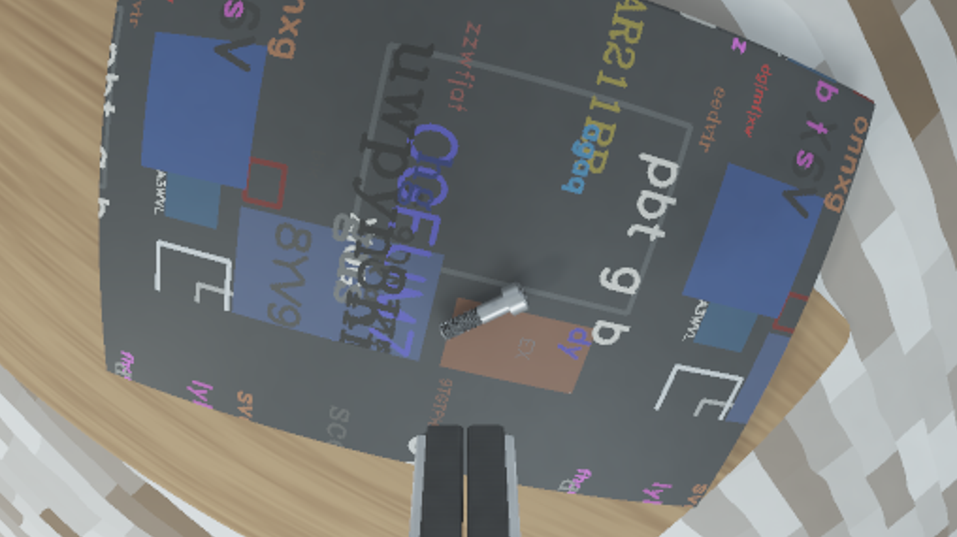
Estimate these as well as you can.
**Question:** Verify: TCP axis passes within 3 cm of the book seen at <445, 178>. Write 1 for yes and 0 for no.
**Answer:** 0

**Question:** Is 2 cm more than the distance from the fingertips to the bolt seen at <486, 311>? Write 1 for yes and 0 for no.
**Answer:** 0

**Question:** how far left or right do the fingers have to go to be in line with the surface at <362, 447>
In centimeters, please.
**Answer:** Approximately 3.1 cm to the left.

